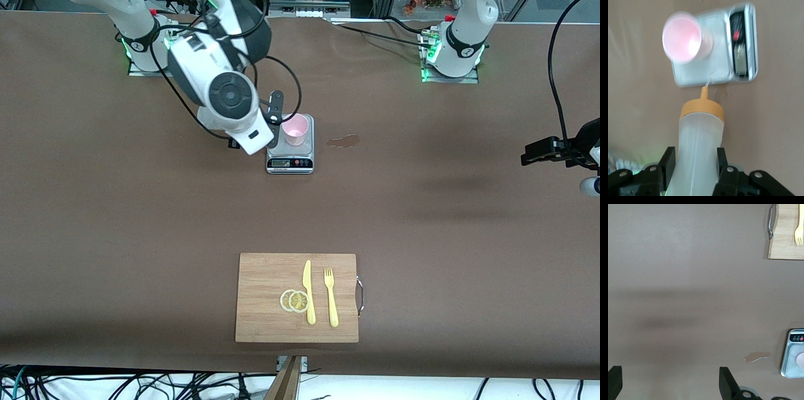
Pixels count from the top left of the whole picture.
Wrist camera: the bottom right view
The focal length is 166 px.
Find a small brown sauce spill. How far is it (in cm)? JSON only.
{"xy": [756, 356], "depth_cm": 63.5}
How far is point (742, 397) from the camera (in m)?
0.10
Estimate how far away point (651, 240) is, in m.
0.49
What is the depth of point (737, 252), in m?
0.52
